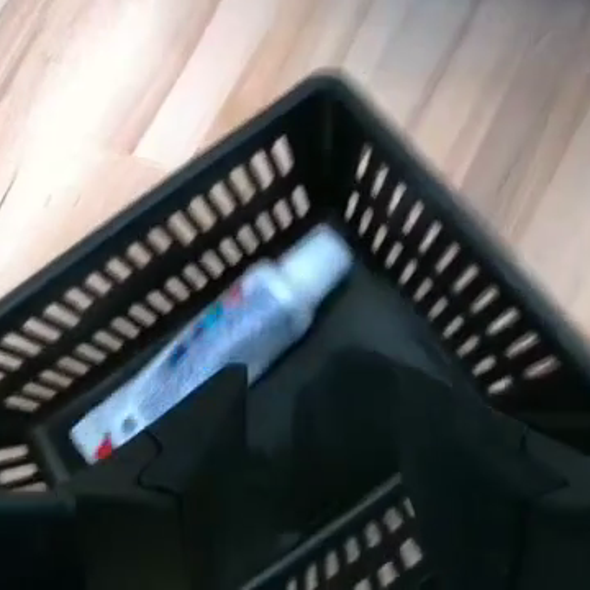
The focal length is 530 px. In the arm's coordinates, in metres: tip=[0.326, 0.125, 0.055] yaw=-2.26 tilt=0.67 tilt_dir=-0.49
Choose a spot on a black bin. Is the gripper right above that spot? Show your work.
Black bin: pixel (449, 312)
Going straight down, the gripper lands at: (336, 418)
Error right in the picture ≈ 0.034 m
Error up in the picture ≈ 0.027 m
Picture right, in the arm's axes = (cos(yaw), sin(yaw)) = (cos(-2.26), sin(-2.26)) = (-0.636, -0.772)
Picture up, in the arm's axes = (-sin(yaw), cos(yaw)) = (0.772, -0.636)
Move = error right × picture right + error up × picture up = 0.034 × (-0.636, -0.772) + 0.027 × (0.772, -0.636) = (-0.001, -0.043) m
Goal = tip + move = (0.326, 0.125) + (-0.001, -0.043) = (0.325, 0.082) m
Distance to move = √((-0.001)² + (-0.043)²) = 0.043 m
Lined up (within 0.02 m)? 0.043 ≥ 0.02, so no
